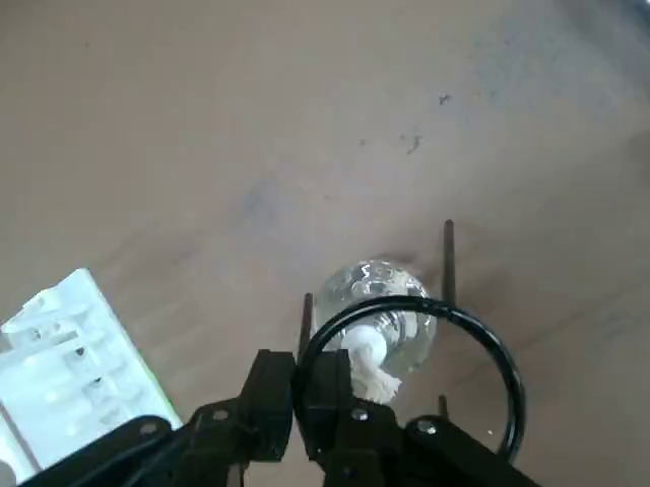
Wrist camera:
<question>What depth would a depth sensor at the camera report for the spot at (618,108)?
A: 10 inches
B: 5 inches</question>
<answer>A</answer>
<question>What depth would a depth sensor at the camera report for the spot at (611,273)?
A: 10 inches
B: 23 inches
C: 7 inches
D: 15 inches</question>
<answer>A</answer>
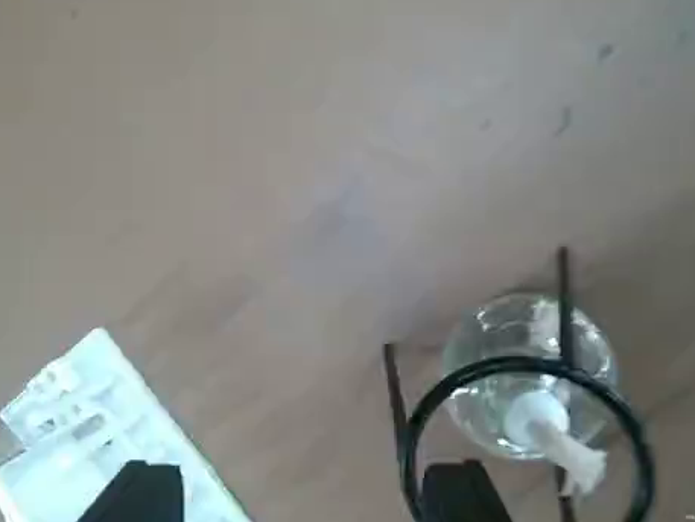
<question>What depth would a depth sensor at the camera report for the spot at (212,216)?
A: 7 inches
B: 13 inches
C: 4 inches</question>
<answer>B</answer>
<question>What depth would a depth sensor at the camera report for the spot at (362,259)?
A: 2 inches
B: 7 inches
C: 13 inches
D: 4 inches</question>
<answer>C</answer>
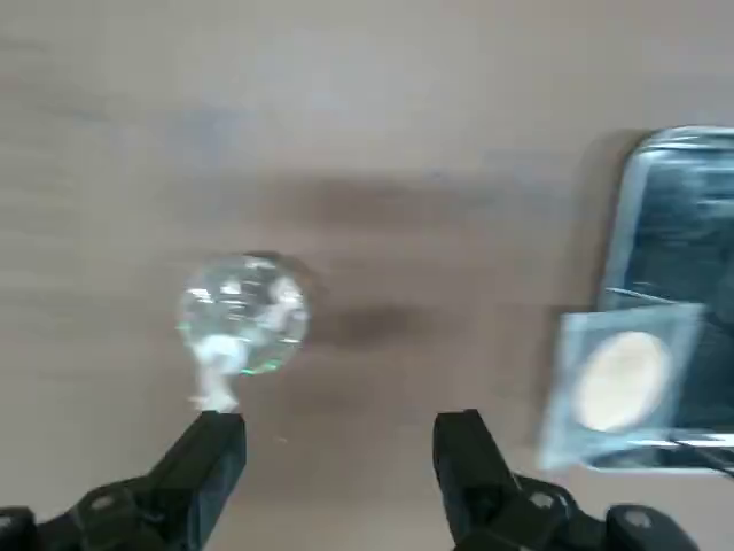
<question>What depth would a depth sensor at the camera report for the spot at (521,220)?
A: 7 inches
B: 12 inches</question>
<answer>B</answer>
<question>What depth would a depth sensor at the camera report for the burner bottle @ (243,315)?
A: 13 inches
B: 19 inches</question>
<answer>A</answer>
